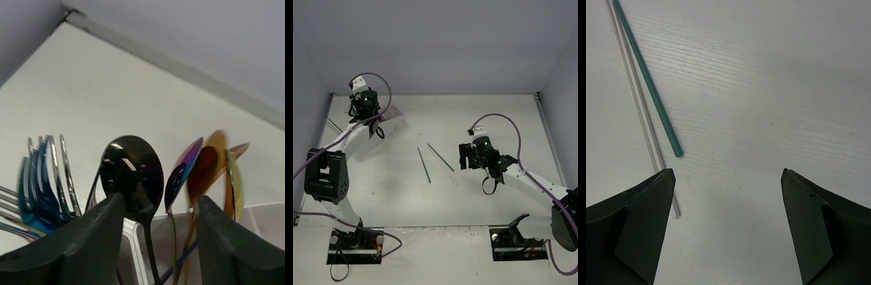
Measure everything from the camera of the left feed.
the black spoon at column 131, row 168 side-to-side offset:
left 1.7 cm
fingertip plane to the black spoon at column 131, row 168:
2.9 cm
